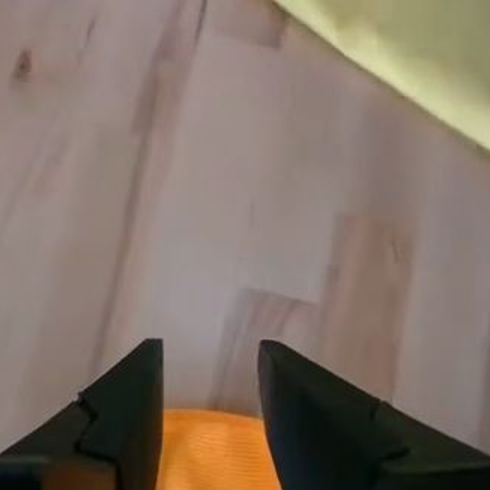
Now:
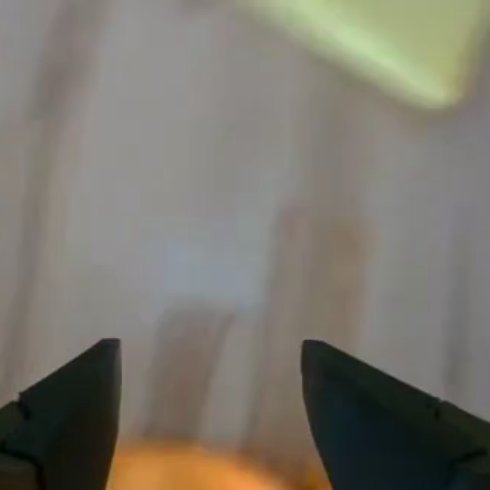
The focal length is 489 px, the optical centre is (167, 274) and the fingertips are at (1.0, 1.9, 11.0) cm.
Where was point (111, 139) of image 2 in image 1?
[198, 150]
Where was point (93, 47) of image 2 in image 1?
[188, 73]
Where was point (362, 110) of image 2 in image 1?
[415, 133]
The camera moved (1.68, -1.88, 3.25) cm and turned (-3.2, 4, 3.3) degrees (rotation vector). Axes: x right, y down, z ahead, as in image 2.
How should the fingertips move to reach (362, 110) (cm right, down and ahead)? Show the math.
Same point in image 1: (415, 133)
Lens distortion: small
With the camera's turn undone = (415, 133) rotated by (3.2, -4, -3.3) degrees = (368, 95)
Disparity in y = 95 - 110 = -15 px
Pixels from centre = 95 - 274 = -179 px
Depth = (focal length · move down - pixels from centre · move ahead) / disparity = (489 · (-1.88) - (-179) · 3.25) / (-15) = (-919.32 - (-581.75)) / (-15) = -337.57 / (-15) = 22.5 cm
Right of the camera = (x - centre x) · depth / focal length = (362 - 167) · 22.5 / 489 = 9.0 cm
Down from the camera = (y - centre y) · depth / focal length = (110 - 274) · 22.5 / 489 = -7.5 cm
From the fingertips = (right, down, depth) - fingertips = (9.0, -7.5, 22.5) - (1.0, 1.9, 11.0) = (8.0, -9.4, 11.5) cm
Between the fingers? no
